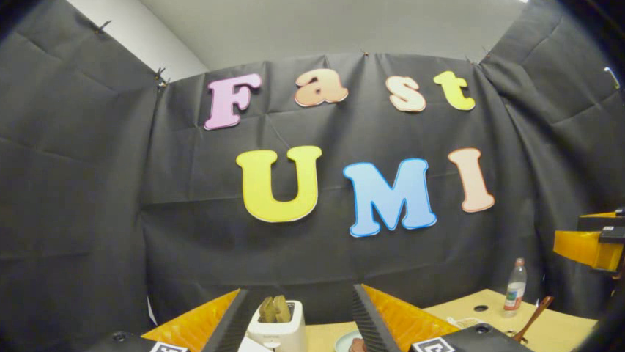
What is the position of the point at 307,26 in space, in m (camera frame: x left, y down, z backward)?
(0.016, -2.047, -2.273)

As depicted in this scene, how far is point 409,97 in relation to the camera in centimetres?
102.3

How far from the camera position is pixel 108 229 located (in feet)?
2.213

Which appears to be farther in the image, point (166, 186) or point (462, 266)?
point (166, 186)

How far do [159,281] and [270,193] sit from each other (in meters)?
0.673

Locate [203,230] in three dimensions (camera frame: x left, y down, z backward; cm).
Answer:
(44.0, 24.8, -85.0)

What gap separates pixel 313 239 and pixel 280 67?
3.350ft

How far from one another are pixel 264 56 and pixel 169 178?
2636mm

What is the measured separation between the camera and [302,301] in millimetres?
738

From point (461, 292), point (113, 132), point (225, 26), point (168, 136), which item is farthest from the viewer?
point (225, 26)

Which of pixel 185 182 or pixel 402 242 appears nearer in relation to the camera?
pixel 402 242

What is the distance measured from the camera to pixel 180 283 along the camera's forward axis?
76.5 cm

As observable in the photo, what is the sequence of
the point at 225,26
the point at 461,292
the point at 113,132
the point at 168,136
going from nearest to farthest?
the point at 461,292 → the point at 113,132 → the point at 168,136 → the point at 225,26

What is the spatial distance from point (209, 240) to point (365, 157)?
28.73 inches

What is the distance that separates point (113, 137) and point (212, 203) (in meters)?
0.646

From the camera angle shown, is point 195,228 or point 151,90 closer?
point 195,228

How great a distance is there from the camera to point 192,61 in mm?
2573

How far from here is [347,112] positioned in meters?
1.010

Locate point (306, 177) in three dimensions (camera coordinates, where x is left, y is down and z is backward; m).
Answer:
(0.022, 0.008, -0.906)

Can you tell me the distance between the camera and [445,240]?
753mm

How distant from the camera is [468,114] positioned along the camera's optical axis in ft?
3.118

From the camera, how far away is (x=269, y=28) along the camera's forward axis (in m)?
2.344

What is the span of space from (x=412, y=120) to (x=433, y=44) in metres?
2.076
